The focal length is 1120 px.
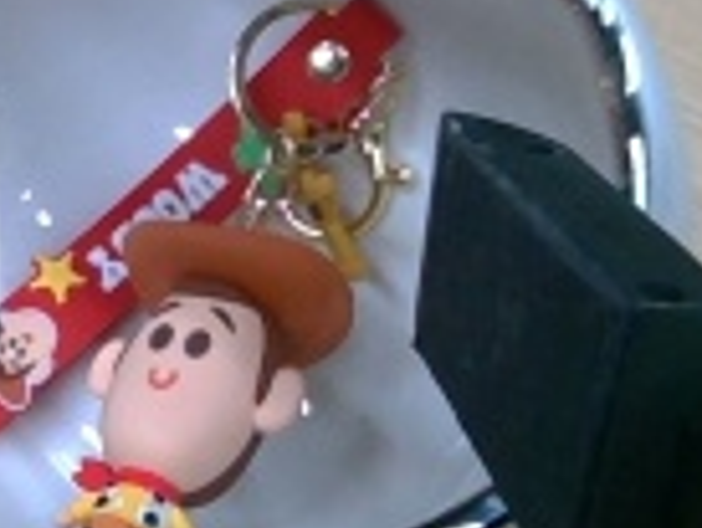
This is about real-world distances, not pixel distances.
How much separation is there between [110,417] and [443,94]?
8.2 centimetres

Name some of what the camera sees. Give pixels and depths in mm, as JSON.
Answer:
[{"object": "cowboy keychain", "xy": [192, 381], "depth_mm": 177}, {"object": "silver-rimmed bowl", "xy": [576, 12], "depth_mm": 138}]

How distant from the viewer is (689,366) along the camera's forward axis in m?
0.08

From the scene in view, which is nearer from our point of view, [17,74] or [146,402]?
[146,402]

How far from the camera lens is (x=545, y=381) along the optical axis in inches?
3.42

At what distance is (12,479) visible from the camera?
183 mm

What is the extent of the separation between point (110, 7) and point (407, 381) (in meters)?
0.09

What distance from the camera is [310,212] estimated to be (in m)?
0.21

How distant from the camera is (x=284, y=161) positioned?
0.21 m

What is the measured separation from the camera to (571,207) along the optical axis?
0.09m

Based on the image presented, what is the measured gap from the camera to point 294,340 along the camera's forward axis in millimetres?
196

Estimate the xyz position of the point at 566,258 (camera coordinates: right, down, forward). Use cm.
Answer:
(1.5, -0.1, 8.4)

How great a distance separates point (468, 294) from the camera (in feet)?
0.33

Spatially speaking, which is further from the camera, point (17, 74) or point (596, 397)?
point (17, 74)

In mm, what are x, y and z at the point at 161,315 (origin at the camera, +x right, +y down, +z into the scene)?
(-32, 9, 186)

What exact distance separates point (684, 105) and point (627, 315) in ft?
0.65

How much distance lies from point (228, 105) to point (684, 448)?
0.14 metres

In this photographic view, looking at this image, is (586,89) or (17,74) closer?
(586,89)
